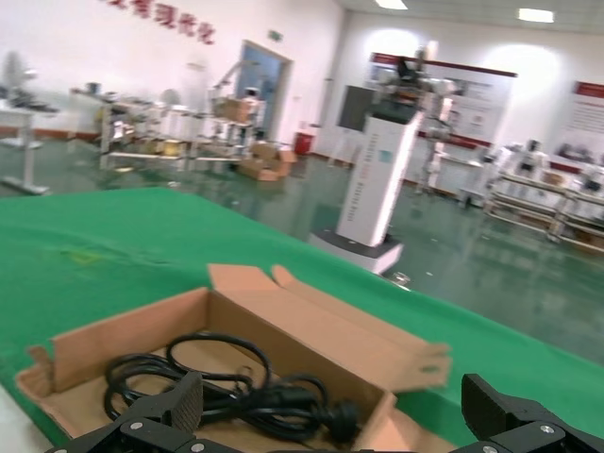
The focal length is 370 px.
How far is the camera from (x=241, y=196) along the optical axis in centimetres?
410.4

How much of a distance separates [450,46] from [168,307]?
681.3cm

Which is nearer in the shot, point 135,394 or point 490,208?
point 135,394

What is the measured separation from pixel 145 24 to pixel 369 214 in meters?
3.893

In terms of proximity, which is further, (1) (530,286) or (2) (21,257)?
(1) (530,286)

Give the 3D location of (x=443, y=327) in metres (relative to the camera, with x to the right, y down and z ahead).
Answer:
(0.224, 0.160, 0.594)

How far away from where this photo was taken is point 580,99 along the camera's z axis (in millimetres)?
5338

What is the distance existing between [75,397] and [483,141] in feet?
21.585

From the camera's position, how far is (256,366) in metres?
0.409

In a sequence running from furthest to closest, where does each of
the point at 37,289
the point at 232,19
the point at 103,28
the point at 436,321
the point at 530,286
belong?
the point at 232,19 → the point at 103,28 → the point at 530,286 → the point at 436,321 → the point at 37,289

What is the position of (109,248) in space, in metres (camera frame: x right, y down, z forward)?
(-0.310, 0.032, 0.584)

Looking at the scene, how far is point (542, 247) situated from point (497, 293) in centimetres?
227.5

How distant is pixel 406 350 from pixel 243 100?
510.4 centimetres

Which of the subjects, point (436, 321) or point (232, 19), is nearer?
point (436, 321)

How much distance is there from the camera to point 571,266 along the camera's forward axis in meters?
4.190

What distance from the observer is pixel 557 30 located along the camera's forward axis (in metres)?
5.326

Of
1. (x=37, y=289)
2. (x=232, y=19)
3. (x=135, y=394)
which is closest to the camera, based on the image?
(x=135, y=394)

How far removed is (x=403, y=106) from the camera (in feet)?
7.788

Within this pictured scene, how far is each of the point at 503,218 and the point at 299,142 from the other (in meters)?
3.627

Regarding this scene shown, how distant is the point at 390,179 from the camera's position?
2372 millimetres

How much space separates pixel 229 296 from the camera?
1.458ft

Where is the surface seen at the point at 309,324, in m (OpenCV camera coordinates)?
(0.006, 0.122, 0.472)

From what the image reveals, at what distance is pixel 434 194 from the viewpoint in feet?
20.436
